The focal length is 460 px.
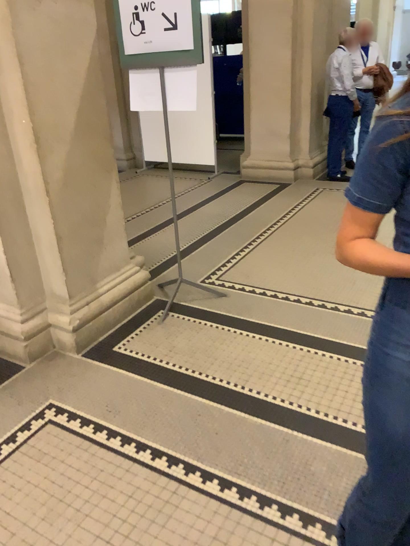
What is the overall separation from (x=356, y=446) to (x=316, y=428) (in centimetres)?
18

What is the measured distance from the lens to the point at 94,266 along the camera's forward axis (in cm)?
267

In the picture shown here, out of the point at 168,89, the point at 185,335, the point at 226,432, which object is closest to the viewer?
the point at 226,432

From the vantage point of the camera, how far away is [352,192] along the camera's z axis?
93 centimetres

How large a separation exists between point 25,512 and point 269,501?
88 centimetres

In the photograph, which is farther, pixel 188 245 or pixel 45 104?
pixel 188 245

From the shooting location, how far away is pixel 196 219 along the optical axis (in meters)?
4.50

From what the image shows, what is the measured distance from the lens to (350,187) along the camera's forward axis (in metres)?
0.94

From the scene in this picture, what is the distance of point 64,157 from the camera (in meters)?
2.33

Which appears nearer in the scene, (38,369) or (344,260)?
(344,260)

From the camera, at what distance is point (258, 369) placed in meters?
2.34

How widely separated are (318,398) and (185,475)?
713 millimetres

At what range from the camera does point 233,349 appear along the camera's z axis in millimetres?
2514

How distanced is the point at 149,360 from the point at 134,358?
89 mm

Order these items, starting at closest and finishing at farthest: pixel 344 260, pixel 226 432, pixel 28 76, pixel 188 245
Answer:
pixel 344 260 < pixel 226 432 < pixel 28 76 < pixel 188 245

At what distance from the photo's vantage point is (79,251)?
8.30 ft

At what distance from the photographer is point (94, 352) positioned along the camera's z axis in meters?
2.57

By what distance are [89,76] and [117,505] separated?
2.02 m

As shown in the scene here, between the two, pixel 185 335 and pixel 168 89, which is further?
pixel 185 335

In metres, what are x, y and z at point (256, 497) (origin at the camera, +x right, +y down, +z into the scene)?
(0.18, 0.81, 1.64)

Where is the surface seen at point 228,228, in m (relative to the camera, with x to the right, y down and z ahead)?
(0.21, -0.40, 4.25)

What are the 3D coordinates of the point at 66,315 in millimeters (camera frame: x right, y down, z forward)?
(-767, 243, 2510)

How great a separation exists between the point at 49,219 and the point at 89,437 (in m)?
1.09
